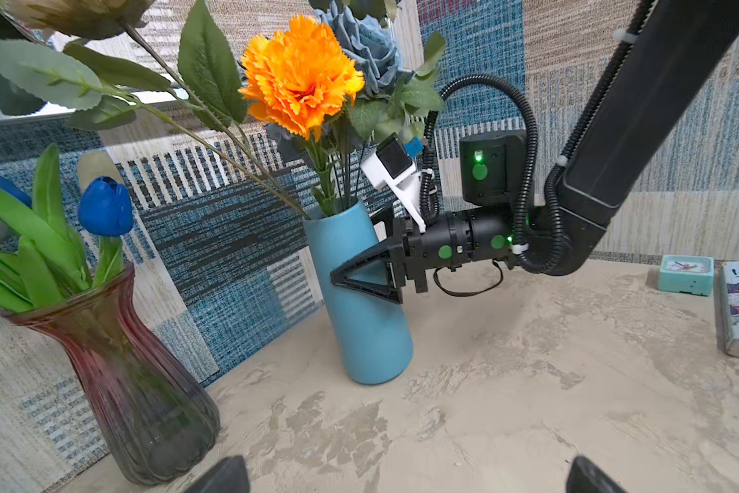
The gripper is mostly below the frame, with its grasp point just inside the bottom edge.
From the jaws, how far left or right is the orange pompom bloom? (Unit: cm)
=> Left 8.0 centimeters
how far do the fingers have to go forward to get to the orange pompom bloom
(Unit: cm)
=> 25.9 centimeters
Vertically, in the tool's frame, how far is it from the tool tip's line to the orange pompom bloom? (Unit: cm)
=> Up 10.9 centimeters
